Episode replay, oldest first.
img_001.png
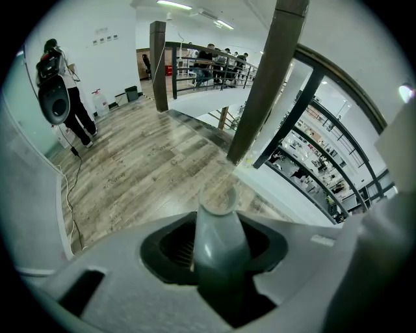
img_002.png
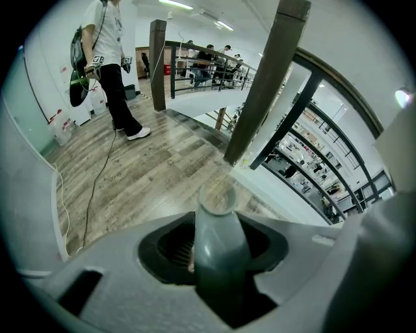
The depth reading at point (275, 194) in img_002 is 78.7cm.
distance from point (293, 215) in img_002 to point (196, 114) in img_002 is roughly 246.0cm
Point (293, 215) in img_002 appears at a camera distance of 69.0cm.
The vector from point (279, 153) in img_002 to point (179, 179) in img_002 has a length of 83.8cm.
